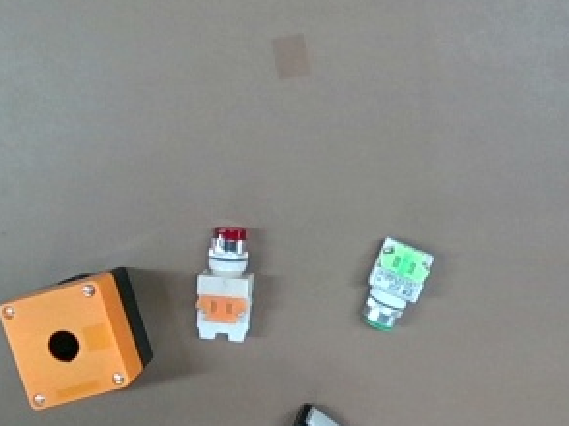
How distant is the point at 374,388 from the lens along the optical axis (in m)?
0.57

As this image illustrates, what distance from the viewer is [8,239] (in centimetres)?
58.8

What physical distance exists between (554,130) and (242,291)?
0.26 meters

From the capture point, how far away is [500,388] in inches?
22.00

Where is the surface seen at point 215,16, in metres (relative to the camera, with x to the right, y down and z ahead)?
(-0.048, -0.141, 0.556)

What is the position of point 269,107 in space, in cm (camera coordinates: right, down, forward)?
(-0.9, -7.7, 55.8)

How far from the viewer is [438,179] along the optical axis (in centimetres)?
55.0

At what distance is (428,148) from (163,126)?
19.6 centimetres

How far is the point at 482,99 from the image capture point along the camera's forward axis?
541mm

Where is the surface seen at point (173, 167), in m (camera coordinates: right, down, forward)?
(-0.081, -0.033, 0.570)

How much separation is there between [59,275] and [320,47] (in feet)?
0.85

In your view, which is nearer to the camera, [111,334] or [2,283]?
[111,334]

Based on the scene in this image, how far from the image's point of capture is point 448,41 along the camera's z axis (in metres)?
0.54

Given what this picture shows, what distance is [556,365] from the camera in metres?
0.55

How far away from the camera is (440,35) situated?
0.54 metres

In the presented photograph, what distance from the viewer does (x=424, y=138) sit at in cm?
54.8

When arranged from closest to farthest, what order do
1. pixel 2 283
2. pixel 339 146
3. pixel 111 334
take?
pixel 111 334
pixel 339 146
pixel 2 283

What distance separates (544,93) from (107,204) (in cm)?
33.4

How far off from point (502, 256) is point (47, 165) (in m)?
0.35

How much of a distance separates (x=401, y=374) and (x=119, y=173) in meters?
0.26

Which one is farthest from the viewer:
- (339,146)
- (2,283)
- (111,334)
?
(2,283)

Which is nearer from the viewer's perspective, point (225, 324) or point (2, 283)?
point (225, 324)

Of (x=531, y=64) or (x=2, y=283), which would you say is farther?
(x=2, y=283)
